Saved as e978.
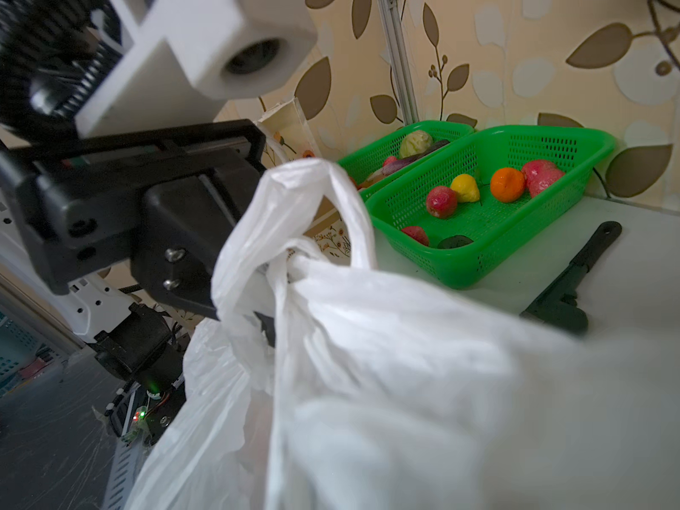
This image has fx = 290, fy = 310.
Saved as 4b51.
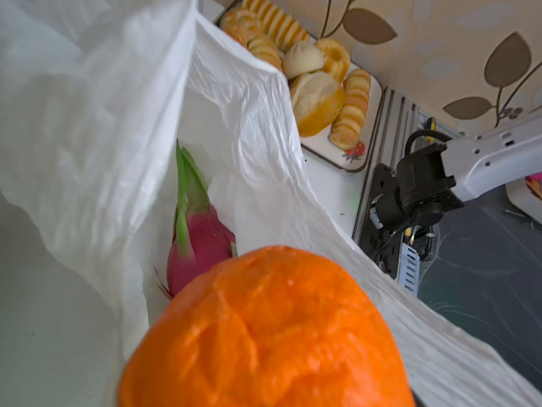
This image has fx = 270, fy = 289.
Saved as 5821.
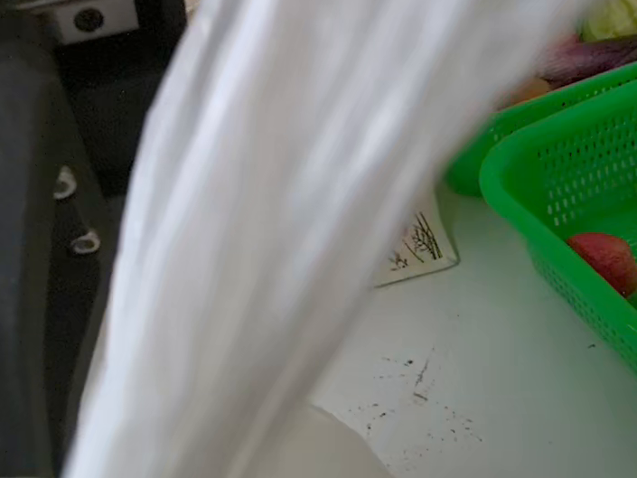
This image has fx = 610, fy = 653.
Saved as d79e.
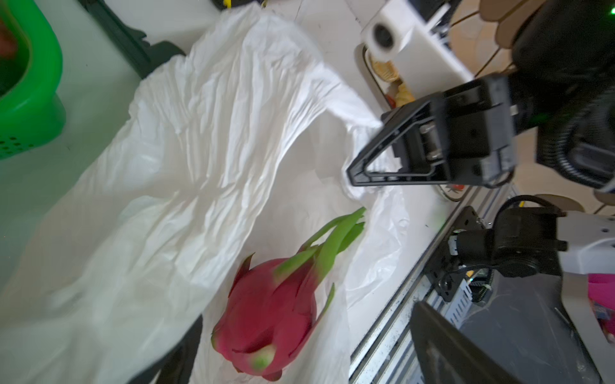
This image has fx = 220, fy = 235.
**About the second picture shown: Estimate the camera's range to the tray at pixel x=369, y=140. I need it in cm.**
52.1 centimeters

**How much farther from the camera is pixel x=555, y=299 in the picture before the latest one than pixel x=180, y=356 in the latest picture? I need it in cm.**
42.3 centimeters

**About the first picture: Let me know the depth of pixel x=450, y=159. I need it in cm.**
58.6 centimeters

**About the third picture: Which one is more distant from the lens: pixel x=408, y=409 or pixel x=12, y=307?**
pixel x=408, y=409

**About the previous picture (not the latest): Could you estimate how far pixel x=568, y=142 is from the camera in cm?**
52.1 centimeters

